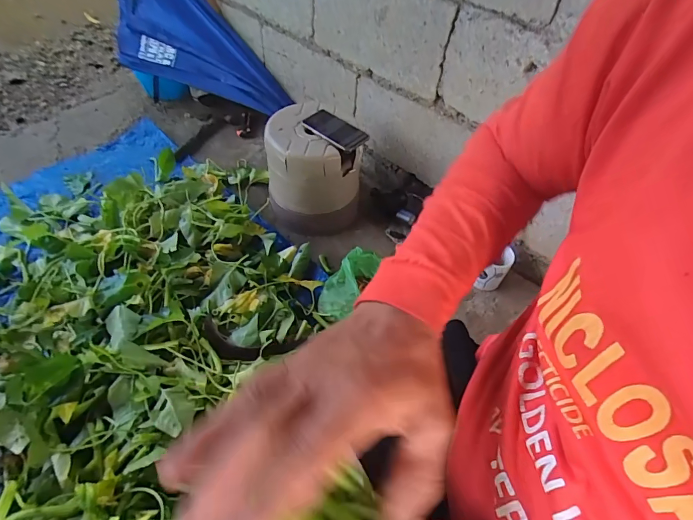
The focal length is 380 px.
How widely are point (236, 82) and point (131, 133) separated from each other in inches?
14.48

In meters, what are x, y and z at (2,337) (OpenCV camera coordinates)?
(-0.655, 0.147, 0.728)

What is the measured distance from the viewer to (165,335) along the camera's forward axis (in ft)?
2.37

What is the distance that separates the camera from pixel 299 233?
1.00 metres

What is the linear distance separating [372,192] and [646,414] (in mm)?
927

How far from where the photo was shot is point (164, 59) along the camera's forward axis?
3.735 ft

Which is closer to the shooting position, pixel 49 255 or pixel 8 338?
pixel 8 338

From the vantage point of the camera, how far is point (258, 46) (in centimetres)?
122.3

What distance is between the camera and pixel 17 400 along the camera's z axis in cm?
59.9

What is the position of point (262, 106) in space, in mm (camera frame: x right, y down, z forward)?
(-267, -489, 1212)

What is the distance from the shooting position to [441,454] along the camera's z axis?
0.754 ft

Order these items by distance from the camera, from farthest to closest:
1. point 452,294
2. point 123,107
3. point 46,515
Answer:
point 123,107 → point 46,515 → point 452,294

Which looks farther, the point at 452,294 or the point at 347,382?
the point at 452,294

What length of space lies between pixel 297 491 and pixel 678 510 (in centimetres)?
19.0

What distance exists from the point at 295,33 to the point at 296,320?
797 millimetres

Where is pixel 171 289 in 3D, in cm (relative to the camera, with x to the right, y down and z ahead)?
(-36.0, 6.1, 78.6)

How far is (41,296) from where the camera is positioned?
76.0 centimetres

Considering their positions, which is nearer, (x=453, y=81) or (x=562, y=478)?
(x=562, y=478)

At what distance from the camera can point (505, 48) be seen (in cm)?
72.7

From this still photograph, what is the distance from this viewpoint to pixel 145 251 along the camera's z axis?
836 millimetres

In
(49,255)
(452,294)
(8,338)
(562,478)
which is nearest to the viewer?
(562,478)

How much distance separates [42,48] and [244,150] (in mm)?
1580

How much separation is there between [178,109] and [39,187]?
470mm
